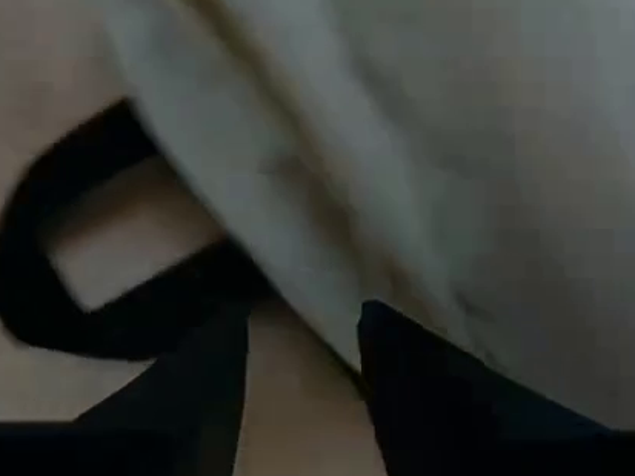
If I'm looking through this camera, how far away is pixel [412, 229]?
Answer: The picture puts pixel [412, 229] at a depth of 16.2 cm.
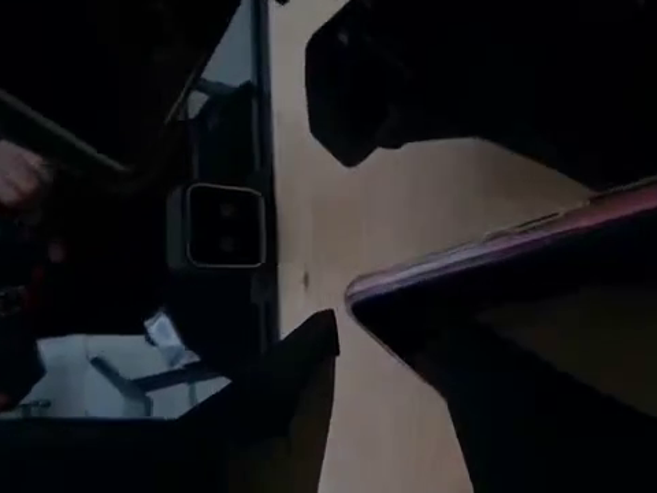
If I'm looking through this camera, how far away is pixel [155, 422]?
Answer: The picture puts pixel [155, 422] at a depth of 3.5 cm.
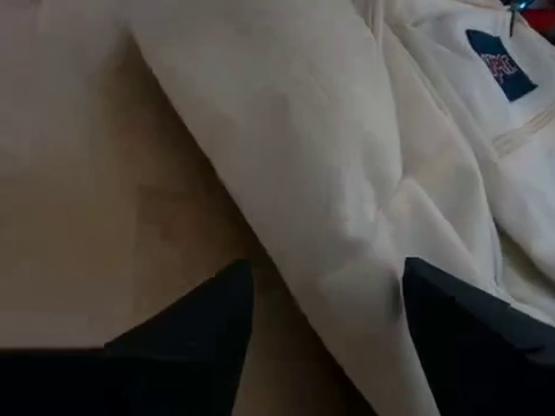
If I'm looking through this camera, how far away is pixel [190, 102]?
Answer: The picture puts pixel [190, 102] at a depth of 14.4 cm.
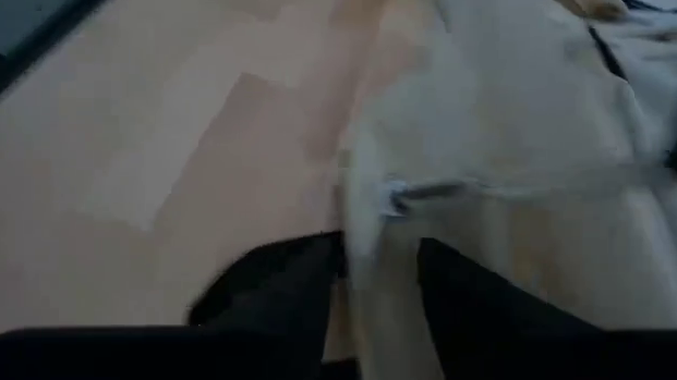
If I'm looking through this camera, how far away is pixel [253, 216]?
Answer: The picture puts pixel [253, 216] at a depth of 21.4 cm.
